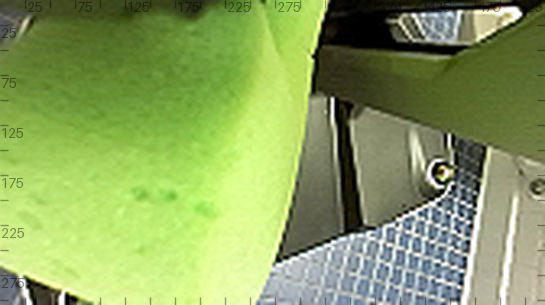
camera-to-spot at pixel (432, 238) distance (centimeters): 87
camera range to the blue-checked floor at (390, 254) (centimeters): 80
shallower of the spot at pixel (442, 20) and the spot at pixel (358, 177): spot at pixel (358, 177)
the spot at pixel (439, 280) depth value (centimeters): 86
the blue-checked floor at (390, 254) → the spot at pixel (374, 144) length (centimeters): 48
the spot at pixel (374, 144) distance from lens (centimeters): 46
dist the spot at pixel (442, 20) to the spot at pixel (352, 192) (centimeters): 81
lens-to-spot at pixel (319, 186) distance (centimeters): 46
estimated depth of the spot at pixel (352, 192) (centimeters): 47
